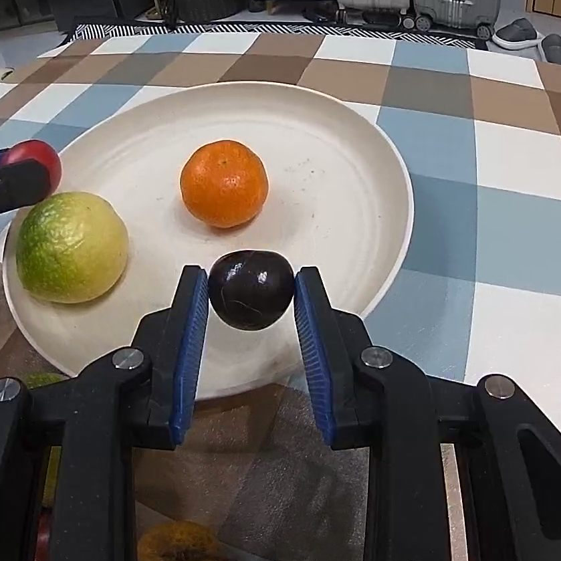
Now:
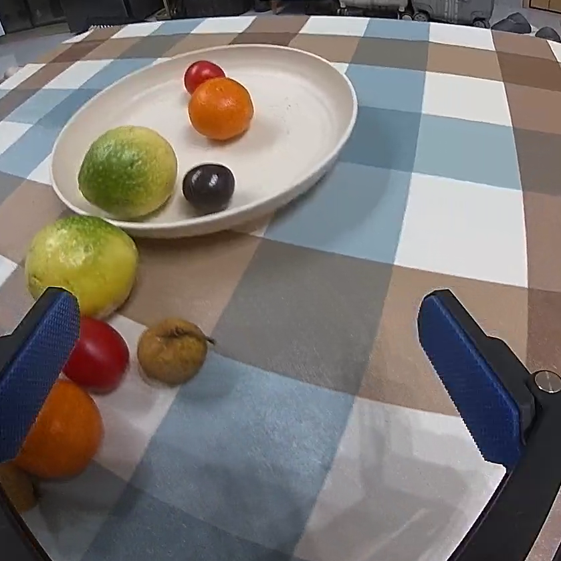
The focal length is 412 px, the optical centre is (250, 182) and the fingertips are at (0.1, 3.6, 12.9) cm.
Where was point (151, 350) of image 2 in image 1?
out of view
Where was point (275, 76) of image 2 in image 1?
[290, 126]
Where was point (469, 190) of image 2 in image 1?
[540, 304]
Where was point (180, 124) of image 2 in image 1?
[169, 193]
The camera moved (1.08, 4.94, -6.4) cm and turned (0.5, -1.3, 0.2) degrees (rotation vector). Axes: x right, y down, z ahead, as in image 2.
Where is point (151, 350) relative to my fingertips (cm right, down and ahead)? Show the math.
In image 1: out of view, so can't triangulate
Depth by eye ≈ 13.8 cm
Right of the camera ≈ -3.6 cm
Down from the camera ≈ 6.1 cm
Offset = (right, down, depth) - fingertips = (-3.6, 6.1, 13.8) - (0.1, 3.6, 12.9) = (-3.7, 2.5, 0.9) cm
Between the fingers? no
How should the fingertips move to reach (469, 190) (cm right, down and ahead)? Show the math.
In image 1: (540, 304)
Lens distortion: too large to triangulate
Depth by eye ≈ 20.0 cm
Right of the camera ≈ 11.8 cm
Down from the camera ≈ 0.4 cm
Offset = (right, down, depth) - fingertips = (11.8, 0.4, 20.0) - (0.1, 3.6, 12.9) = (11.7, -3.2, 7.1) cm
Between the fingers? no
